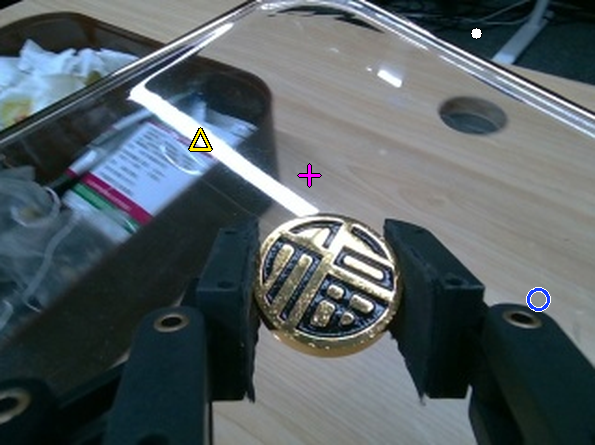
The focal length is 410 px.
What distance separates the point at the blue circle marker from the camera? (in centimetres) 21.1
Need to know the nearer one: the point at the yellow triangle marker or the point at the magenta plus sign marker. point at the yellow triangle marker
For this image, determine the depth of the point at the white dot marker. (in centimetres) 166.5
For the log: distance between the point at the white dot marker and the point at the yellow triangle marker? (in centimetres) 179.8
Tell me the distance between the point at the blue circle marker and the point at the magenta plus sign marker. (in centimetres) 15.1
